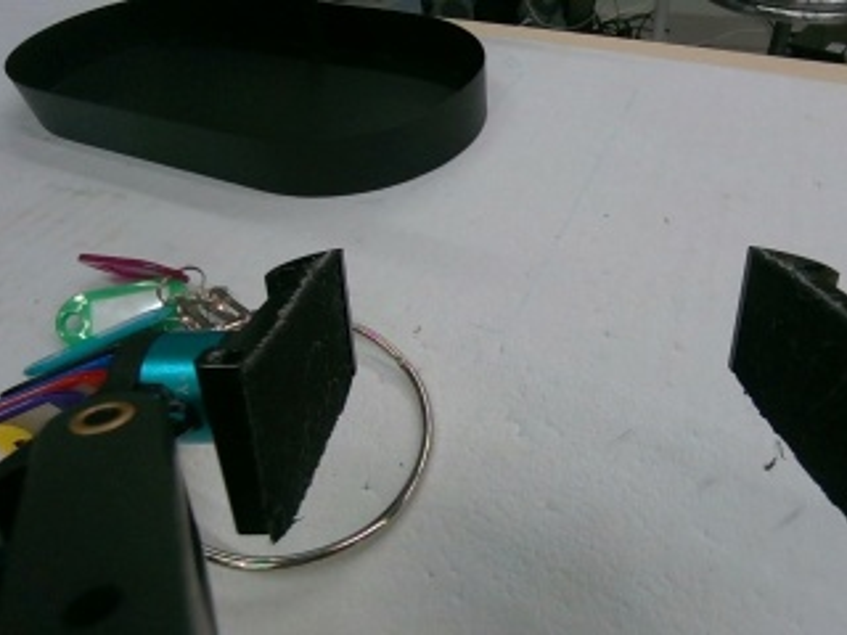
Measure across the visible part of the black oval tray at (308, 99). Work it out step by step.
Real size ≈ 25.0 cm
Edges: (21, 93), (485, 102)
Apparent size = √((485 − 21)² + (102 − 93)²) = 464 px
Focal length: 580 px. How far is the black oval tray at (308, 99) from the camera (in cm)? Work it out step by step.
Distance from the camera = focal length × real size ÷ apparent size = 580 × 25.0 ÷ 464 = 31.2 cm
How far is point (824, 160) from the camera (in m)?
0.28
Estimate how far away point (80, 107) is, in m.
0.29
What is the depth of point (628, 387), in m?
0.19
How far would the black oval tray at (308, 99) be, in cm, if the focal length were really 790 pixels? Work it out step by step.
Distance from the camera = focal length × real size ÷ apparent size = 790 × 25.0 ÷ 464 = 42.6 cm
